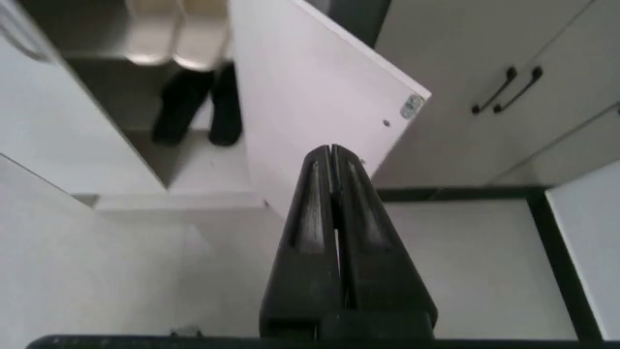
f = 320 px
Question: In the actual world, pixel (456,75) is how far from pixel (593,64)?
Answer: That's roughly 23.1 centimetres.

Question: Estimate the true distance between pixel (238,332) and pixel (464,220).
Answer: The distance is about 89.7 centimetres.

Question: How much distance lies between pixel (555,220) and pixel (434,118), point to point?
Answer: 90.6 centimetres or so.

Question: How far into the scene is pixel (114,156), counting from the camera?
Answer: About 75.7 centimetres from the camera.

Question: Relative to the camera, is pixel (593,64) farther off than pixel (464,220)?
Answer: nope

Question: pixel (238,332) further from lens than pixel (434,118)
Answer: yep

